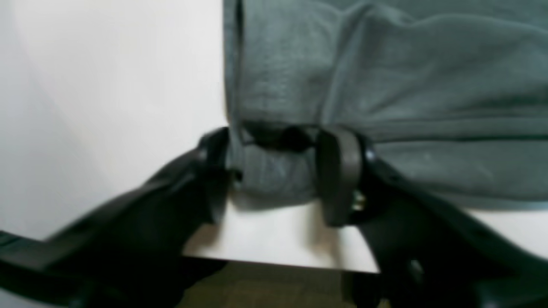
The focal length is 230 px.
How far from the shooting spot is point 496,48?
9.9cm

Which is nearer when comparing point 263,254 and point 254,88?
point 254,88

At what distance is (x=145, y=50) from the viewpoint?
112mm

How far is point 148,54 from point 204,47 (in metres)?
0.028

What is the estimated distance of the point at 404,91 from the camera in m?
0.104

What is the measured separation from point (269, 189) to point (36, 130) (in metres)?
0.125

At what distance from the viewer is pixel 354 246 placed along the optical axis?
11.4 cm

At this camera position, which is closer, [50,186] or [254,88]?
[254,88]

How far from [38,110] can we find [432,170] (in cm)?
19.3

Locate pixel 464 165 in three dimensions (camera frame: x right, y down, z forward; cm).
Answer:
(8.2, 0.4, 10.2)

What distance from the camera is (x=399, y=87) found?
0.343ft

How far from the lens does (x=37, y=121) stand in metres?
0.117

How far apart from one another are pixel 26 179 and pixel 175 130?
85 millimetres

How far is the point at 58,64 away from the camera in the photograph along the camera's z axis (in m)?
0.114

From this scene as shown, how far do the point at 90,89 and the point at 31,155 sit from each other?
0.047 metres

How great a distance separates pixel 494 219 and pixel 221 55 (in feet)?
0.484

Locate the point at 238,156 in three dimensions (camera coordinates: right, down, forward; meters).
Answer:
(-0.017, 0.000, 0.100)

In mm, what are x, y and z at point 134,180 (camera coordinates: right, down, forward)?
(-73, 12, 116)

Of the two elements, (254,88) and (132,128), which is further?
(132,128)

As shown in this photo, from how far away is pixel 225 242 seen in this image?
0.383 feet

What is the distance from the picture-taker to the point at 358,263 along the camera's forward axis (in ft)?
0.373
